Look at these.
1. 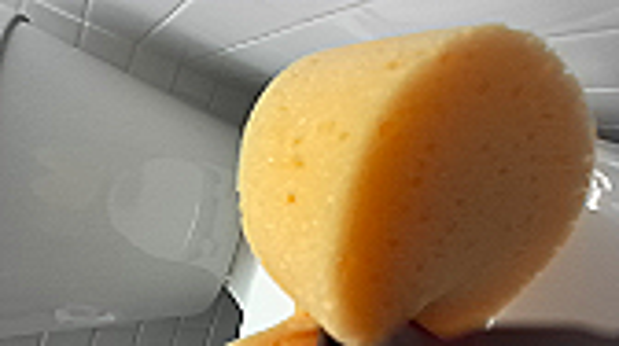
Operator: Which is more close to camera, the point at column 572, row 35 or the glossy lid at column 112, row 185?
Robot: The point at column 572, row 35
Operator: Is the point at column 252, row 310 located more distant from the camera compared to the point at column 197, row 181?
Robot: No
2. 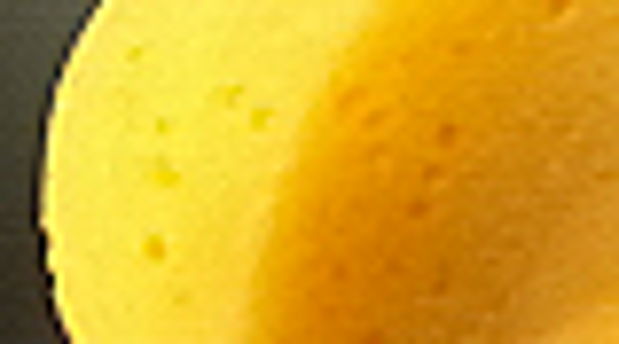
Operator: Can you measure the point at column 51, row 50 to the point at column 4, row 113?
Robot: 2.9 cm
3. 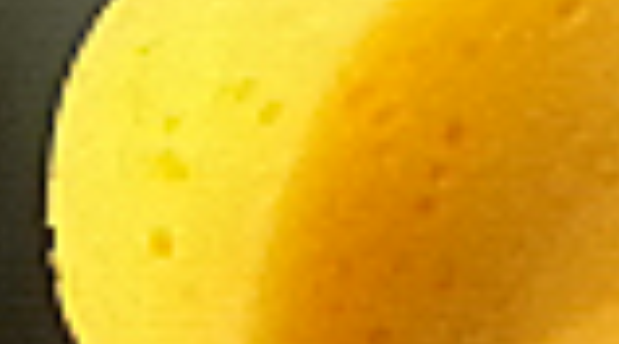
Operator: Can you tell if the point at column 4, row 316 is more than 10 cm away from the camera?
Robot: Yes
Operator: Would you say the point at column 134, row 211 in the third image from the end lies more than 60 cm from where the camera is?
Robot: No
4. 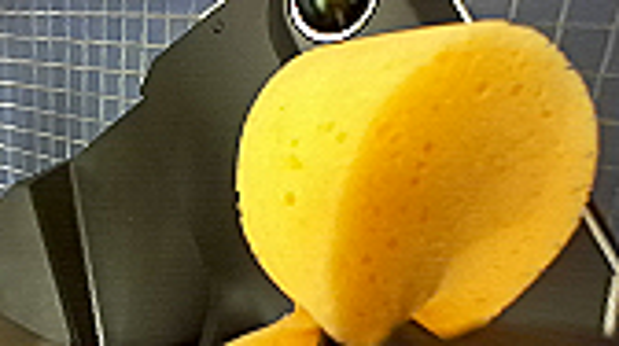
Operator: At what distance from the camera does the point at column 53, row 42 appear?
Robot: 68.2 cm
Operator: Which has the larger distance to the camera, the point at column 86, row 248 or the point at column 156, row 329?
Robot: The point at column 86, row 248
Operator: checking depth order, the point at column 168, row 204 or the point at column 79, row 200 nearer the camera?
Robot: The point at column 168, row 204
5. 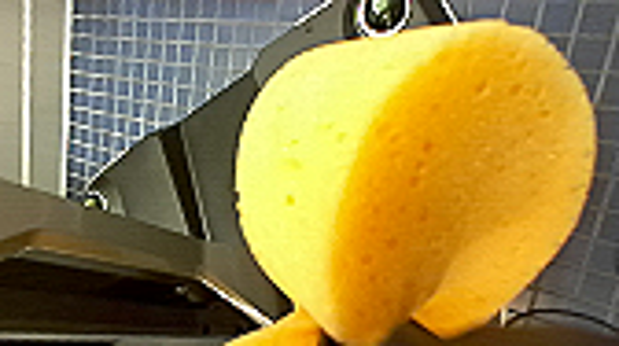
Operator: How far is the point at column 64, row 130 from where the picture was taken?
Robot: 100.3 cm
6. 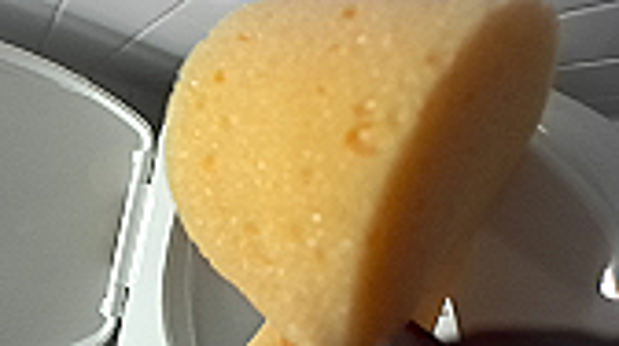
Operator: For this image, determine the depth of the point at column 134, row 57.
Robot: 48.6 cm
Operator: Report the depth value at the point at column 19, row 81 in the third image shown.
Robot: 22.8 cm
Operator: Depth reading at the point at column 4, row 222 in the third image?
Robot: 23.3 cm
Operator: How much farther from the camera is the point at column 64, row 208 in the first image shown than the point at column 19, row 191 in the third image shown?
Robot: 15.6 cm
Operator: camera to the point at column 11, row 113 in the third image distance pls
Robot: 22.9 cm
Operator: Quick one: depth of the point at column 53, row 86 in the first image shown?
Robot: 37.8 cm
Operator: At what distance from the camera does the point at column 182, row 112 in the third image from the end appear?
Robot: 25.8 cm
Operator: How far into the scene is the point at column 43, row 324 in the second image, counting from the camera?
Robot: 22.8 cm
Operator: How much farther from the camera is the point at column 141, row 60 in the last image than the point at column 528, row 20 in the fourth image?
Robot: 11.2 cm
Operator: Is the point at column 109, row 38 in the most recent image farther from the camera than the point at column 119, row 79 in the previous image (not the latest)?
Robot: No
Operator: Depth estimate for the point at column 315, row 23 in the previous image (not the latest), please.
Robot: 38.8 cm
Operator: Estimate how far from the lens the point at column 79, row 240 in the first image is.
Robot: 40.3 cm
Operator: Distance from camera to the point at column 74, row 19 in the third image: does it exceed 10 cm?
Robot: Yes
